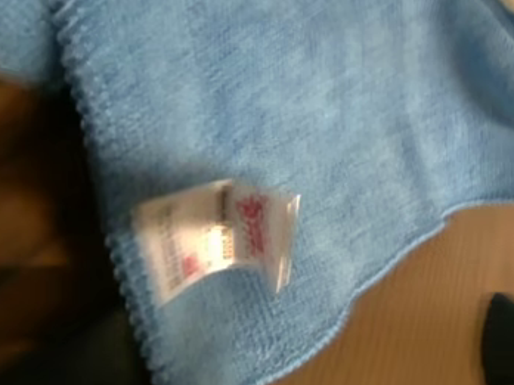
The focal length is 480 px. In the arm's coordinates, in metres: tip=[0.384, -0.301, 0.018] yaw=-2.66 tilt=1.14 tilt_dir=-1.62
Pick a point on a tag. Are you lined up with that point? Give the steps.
Tag: pixel (211, 227)
Going straight down, the gripper lands at: (221, 322)
Gap right in the picture ≈ -0.009 m
Gap up in the picture ≈ 0.019 m
Picture right, in the arm's axes = (cos(yaw), sin(yaw)) = (cos(-2.66), sin(-2.66)) = (-0.886, -0.463)
Picture up, in the arm's axes = (-sin(yaw), cos(yaw)) = (0.463, -0.886)
Move = gap right × picture right + gap up × picture up = -0.009 × (-0.886, -0.463) + 0.019 × (0.463, -0.886) = (0.017, -0.013) m
New position = tip + move = (0.384, -0.301) + (0.017, -0.013) = (0.401, -0.314) m
Length of the move = √(0.017² + (-0.013)²) = 0.021 m
Lined up (within 0.02 m)? 0.021 ≥ 0.02, so no
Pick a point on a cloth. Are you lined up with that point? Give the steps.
Cloth: pixel (294, 56)
Going straight down, the gripper lands at: (221, 322)
Gap right in the picture ≈ 0.018 m
Gap up in the picture ≈ 0.082 m
Picture right, in the arm's axes = (cos(yaw), sin(yaw)) = (cos(-2.66), sin(-2.66)) = (-0.886, -0.463)
Picture up, in the arm's axes = (-sin(yaw), cos(yaw)) = (0.463, -0.886)
Move = gap right × picture right + gap up × picture up = 0.018 × (-0.886, -0.463) + 0.082 × (0.463, -0.886) = (0.022, -0.081) m
New position = tip + move = (0.384, -0.301) + (0.022, -0.081) = (0.406, -0.382) m
Length of the move = √(0.022² + (-0.081)²) = 0.084 m
Lined up (within 0.02 m)? 0.084 ≥ 0.02, so no
